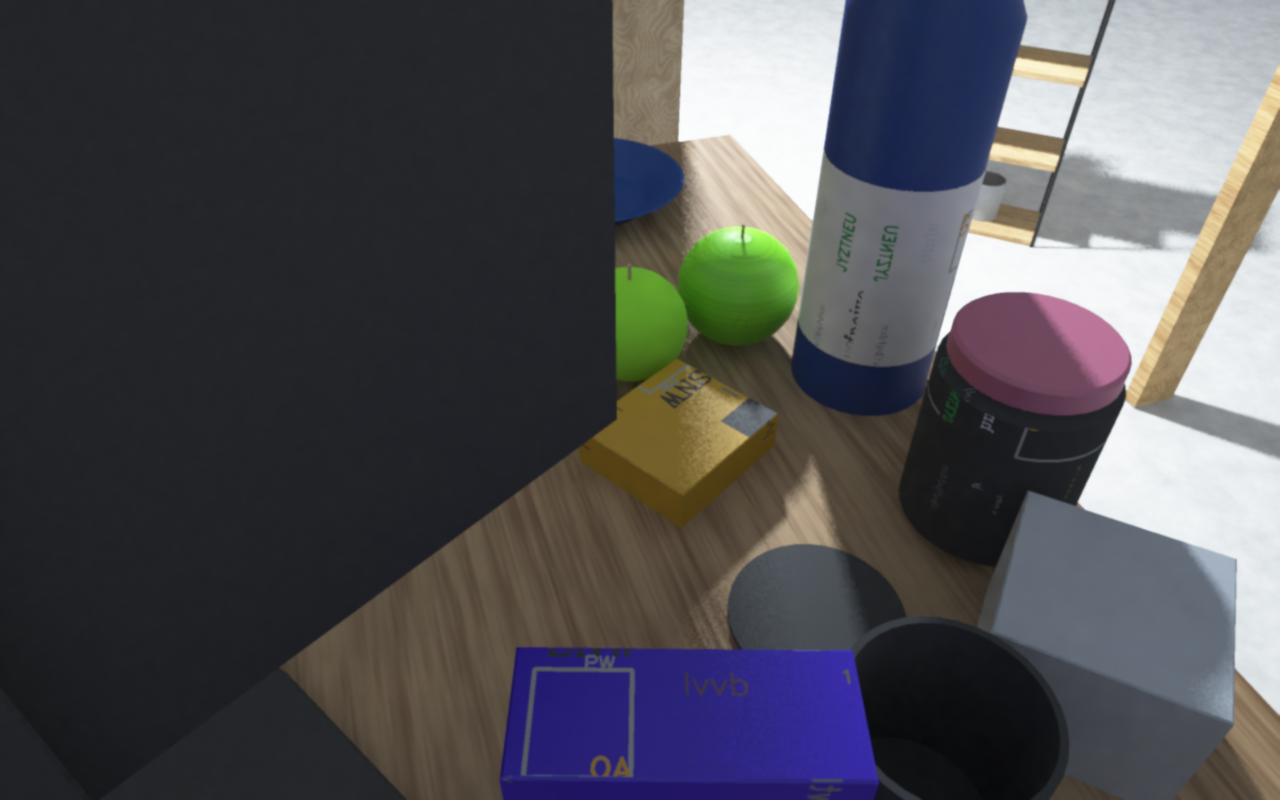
What's the z-distance of the coaster at (808, 600) from the camera? Roughly is fine. Reply in plain English. -> Approximately 460 mm.
What is the distance between pixel (807, 169) and the jar at (1010, 417), measured point to point? Roughly is fine. Reply in plain English. -> ~2422 mm
From the camera's point of view, is pixel (648, 406) more than 300 mm away? (yes/no) -> yes
Estimate the real-world distance between pixel (648, 406) and pixel (1061, 337). Roughly is fine. Reply in plain English. -> Roughly 223 mm.
In terms of depth, which comes first from the camera: the jar at (1010, 417) or pixel (77, 63)? Reply in plain English. -> Pixel (77, 63) sits closer.
Which lies at a shorter distance from the camera: pixel (807, 169) or pixel (747, 443)? Reply in plain English. -> Pixel (747, 443), by the look of it.
Where along the depth axis is the box at (1121, 641), counting from the camera? Roughly is fine. Reply in plain English. -> Depth: 363 mm.
Please report the distance between the lens and pixel (897, 233). Roughly is fine. Reply in plain English. -> 487 mm or so.
